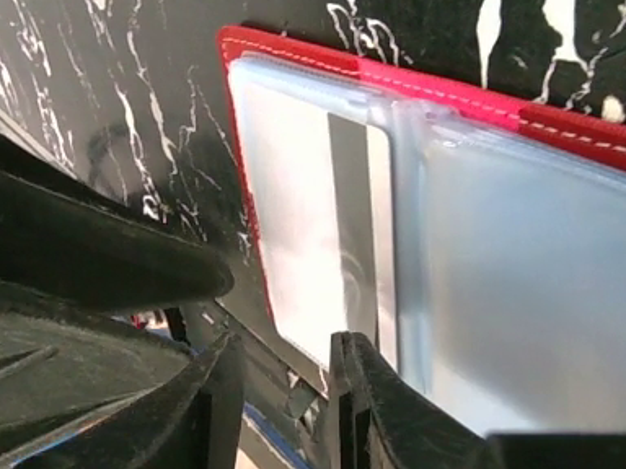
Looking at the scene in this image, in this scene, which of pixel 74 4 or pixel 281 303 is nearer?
pixel 281 303

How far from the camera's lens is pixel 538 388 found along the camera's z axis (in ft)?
0.410

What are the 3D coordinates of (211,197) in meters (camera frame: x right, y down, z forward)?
(-0.039, -0.014, 0.249)

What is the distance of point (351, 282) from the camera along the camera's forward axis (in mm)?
168

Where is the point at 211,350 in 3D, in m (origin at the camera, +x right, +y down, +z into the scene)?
(-0.020, 0.023, 0.125)

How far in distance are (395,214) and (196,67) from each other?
0.337ft

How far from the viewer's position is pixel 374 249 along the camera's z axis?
153 mm

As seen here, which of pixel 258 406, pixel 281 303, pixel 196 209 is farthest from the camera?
pixel 258 406

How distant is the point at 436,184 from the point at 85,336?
0.086m

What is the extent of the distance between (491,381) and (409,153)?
0.171 feet

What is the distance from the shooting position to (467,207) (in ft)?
0.403

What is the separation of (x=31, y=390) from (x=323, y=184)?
0.090m

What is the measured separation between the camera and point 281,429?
314 millimetres

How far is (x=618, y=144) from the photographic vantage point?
0.328ft

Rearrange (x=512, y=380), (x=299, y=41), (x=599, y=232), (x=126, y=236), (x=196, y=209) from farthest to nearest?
(x=196, y=209)
(x=126, y=236)
(x=299, y=41)
(x=512, y=380)
(x=599, y=232)

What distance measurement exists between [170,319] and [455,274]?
264 millimetres

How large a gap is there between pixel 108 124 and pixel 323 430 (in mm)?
177

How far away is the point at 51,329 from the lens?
0.480 ft

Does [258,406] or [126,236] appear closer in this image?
[126,236]

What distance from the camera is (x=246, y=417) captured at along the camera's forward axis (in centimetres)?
33.7

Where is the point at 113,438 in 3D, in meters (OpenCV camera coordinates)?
(-0.026, 0.026, 0.081)

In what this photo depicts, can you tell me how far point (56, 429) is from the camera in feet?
0.533

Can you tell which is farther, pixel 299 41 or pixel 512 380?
pixel 299 41
